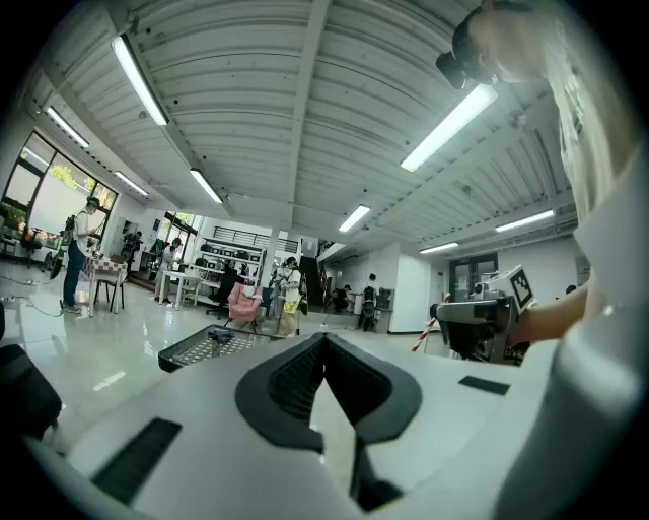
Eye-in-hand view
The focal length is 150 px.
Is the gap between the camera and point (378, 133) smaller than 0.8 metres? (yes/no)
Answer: no
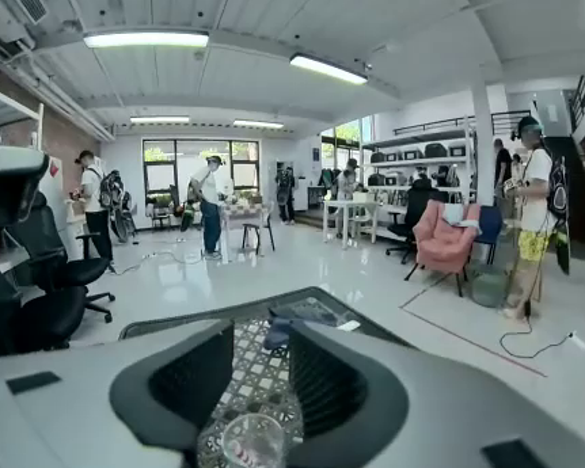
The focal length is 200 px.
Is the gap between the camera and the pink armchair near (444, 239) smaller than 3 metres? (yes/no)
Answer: yes
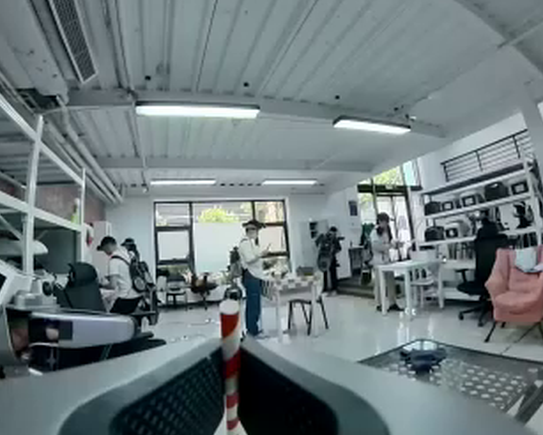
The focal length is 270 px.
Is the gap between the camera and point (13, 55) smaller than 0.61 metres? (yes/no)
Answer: no
